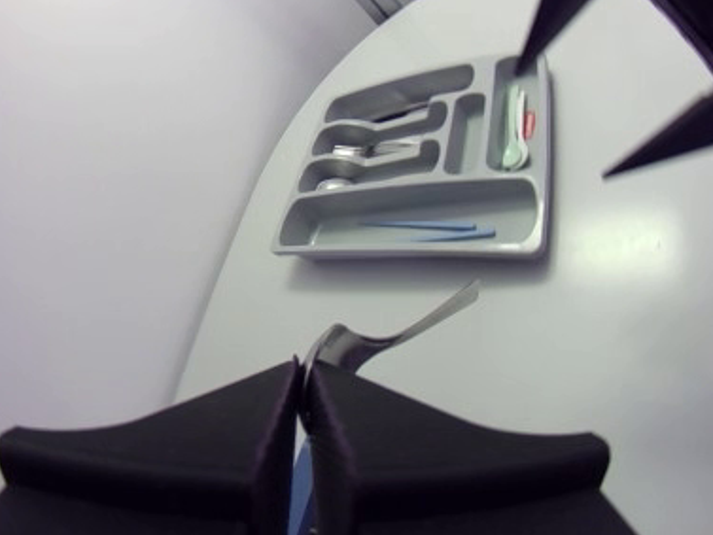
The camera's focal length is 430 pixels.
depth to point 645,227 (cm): 33
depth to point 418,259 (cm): 49
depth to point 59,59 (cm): 52
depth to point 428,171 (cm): 53
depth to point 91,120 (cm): 58
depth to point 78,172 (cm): 57
